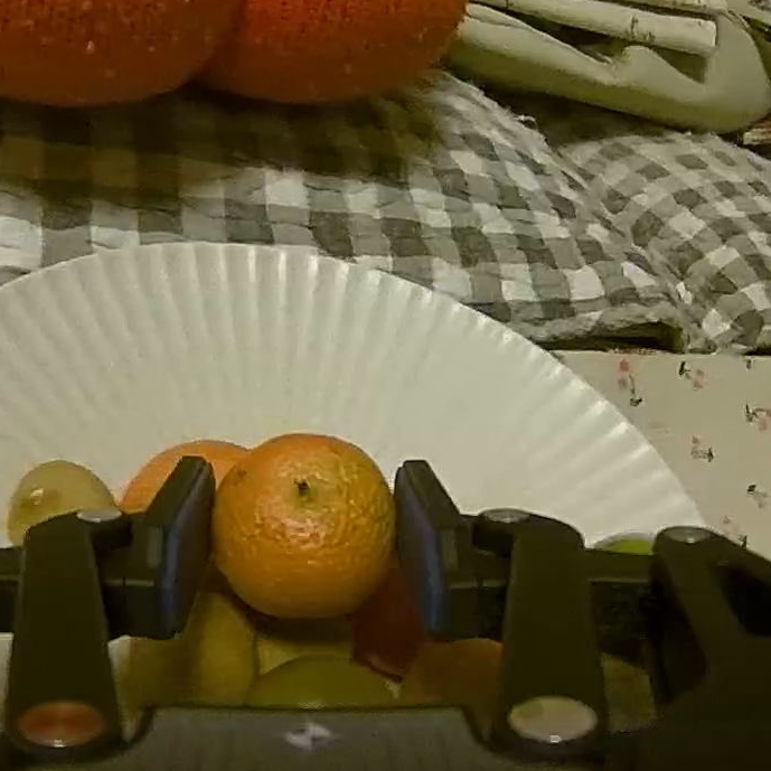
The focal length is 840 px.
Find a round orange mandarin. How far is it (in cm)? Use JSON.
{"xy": [303, 526], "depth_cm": 13.9}
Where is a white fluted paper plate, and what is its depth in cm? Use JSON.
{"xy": [270, 334], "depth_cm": 24.5}
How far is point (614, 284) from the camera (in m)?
0.320
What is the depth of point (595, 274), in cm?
32.2
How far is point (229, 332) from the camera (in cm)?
24.1
